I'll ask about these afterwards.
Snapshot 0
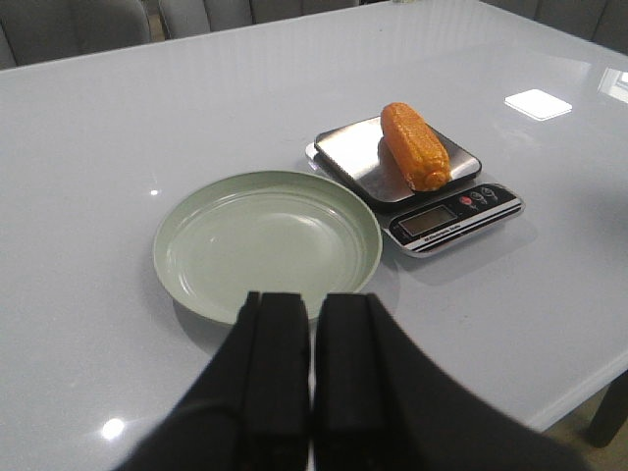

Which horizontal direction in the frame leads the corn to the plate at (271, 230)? Left.
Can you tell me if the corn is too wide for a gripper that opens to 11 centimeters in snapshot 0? No.
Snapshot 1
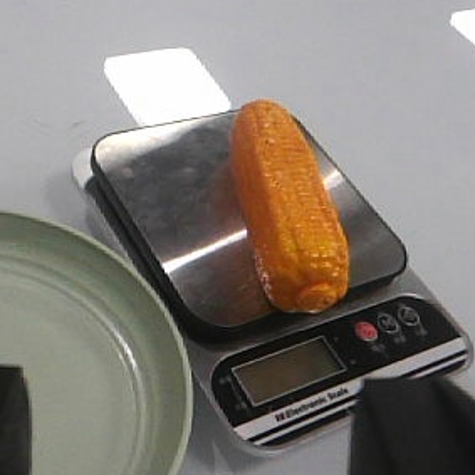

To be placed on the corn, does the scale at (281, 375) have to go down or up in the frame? Up.
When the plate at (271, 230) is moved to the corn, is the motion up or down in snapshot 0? Up.
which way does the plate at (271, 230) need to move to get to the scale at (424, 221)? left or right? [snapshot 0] Right.
